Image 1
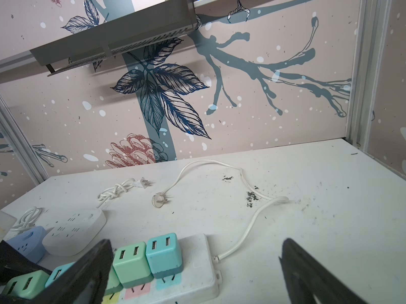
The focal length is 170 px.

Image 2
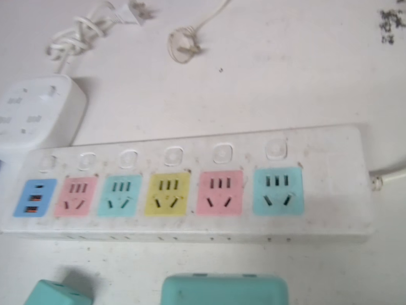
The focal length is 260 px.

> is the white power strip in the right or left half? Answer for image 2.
right
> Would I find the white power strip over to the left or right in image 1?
left
